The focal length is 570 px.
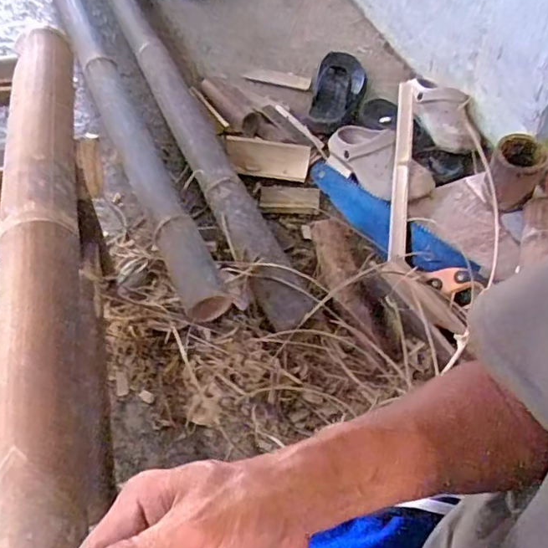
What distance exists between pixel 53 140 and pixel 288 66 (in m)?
0.78

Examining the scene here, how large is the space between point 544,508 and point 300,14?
1.37 meters

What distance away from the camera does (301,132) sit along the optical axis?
47.06 inches

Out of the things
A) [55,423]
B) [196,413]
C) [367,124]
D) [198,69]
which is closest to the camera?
[55,423]

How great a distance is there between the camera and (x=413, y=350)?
35.16 inches

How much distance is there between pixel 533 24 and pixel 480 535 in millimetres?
847

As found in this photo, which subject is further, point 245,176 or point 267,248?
point 245,176

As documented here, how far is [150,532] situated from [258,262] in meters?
0.64

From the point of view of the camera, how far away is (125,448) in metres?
0.82

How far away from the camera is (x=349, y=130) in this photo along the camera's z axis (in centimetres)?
114.1

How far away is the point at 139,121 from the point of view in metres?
1.12

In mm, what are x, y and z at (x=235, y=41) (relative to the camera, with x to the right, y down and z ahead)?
(-92, -554, 1350)

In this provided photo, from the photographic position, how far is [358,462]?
0.34 meters

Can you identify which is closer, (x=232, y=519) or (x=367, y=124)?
(x=232, y=519)

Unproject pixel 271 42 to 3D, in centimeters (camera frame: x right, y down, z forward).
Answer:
(-0.6, -55.8, 136.5)

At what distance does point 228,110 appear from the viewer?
1.18m

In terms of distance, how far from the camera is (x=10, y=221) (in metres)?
0.58

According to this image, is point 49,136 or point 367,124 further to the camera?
point 367,124

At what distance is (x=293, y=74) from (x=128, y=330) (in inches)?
28.64

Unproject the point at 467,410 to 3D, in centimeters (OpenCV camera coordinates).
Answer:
(12.8, 9.0, 37.8)

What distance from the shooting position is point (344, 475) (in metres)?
0.34

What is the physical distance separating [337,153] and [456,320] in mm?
417

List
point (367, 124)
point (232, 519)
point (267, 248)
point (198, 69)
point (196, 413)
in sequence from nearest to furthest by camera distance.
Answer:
point (232, 519), point (196, 413), point (267, 248), point (367, 124), point (198, 69)
